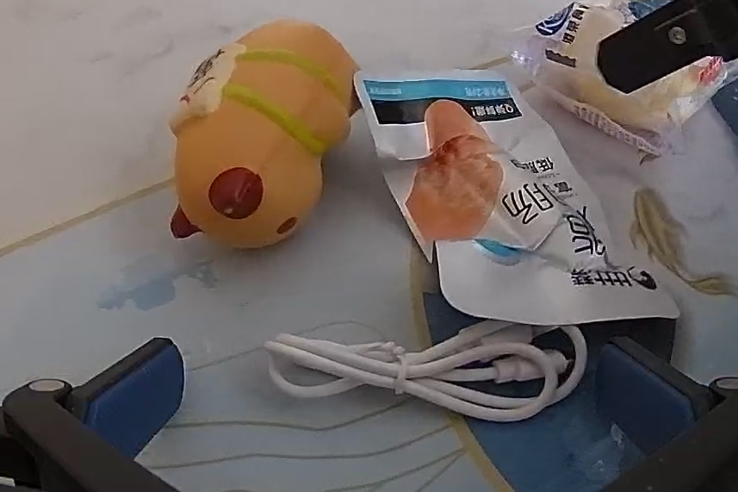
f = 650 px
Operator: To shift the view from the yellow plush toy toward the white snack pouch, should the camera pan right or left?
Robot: right
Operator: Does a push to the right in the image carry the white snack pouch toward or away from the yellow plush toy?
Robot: away from
